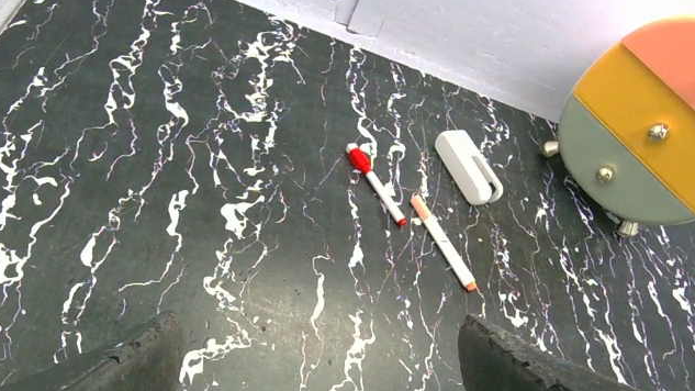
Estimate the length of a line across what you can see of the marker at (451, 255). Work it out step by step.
Real size ~ 12.3 cm
Edge pixels: (414, 197), (474, 290)
Size in pixels = sqrt((474 - 414)**2 + (290 - 197)**2) = 111 px
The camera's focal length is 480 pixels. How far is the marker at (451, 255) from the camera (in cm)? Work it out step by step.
Distance = focal length * real size / size in pixels = 480 * 12.3 / 111 = 53.2 cm
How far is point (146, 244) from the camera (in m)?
0.40
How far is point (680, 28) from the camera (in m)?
0.50
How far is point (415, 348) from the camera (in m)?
0.45
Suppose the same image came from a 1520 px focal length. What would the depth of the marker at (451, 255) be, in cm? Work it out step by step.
Distance = focal length * real size / size in pixels = 1520 * 12.3 / 111 = 168.4 cm
